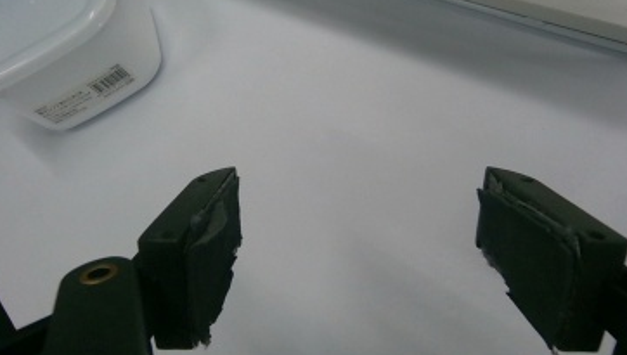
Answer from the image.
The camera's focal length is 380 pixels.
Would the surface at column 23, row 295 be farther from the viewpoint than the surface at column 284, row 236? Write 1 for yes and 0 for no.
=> 1
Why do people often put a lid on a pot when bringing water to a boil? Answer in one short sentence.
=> A lid traps heat, so the water boils sooner.
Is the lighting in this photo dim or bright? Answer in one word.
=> Dim
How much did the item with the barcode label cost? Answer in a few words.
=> Can't tell from the photo.
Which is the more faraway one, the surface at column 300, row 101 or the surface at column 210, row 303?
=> That's the surface at column 300, row 101.
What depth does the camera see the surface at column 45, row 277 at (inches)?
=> I'd estimate 9.4 inches.
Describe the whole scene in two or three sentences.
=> Two dark gripper fingers with worn, ragged inner pads reach in over a plain white surface. A white plastic tub with a barcode label sits at the upper left, and part of a pale object shows at the upper right. The area between the fingers is empty.
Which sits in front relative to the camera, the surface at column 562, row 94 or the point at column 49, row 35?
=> The surface at column 562, row 94, by the look of it.
